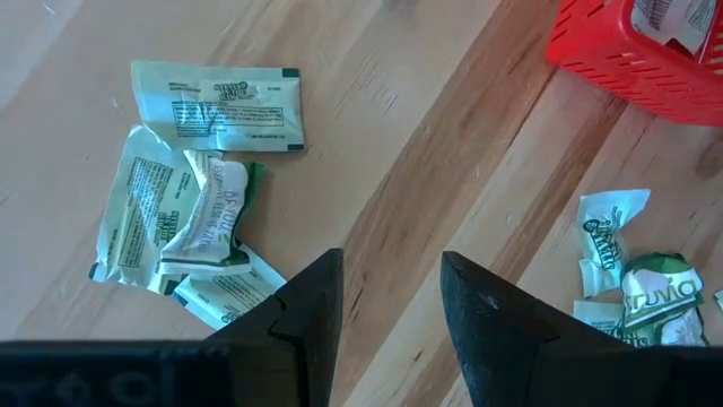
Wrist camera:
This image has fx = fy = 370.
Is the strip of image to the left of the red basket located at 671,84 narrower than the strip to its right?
no
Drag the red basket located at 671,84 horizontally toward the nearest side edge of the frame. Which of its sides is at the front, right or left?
right
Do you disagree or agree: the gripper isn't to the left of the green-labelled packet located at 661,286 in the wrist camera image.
disagree
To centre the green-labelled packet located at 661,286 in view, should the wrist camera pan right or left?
right
